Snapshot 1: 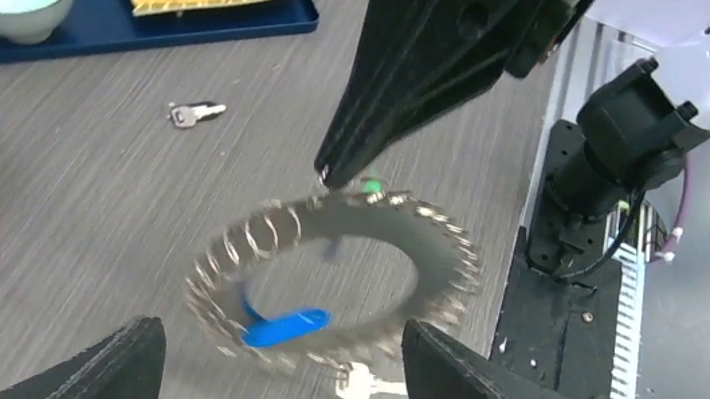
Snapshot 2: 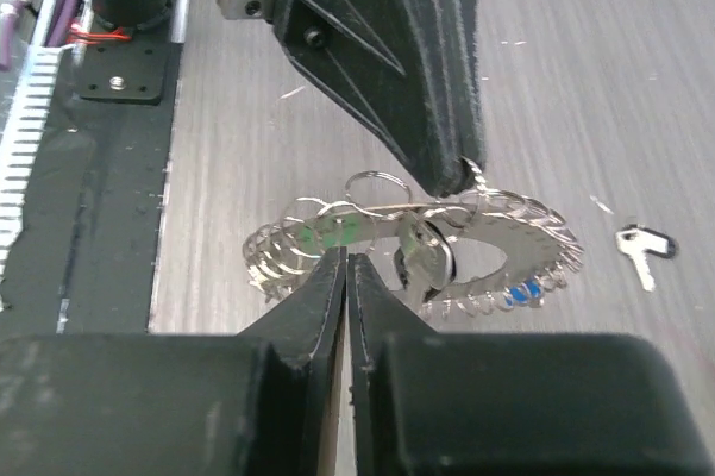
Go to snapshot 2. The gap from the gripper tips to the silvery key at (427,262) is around 3.1 centimeters.
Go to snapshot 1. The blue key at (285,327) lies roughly 12.4 centimeters from the fingertips.
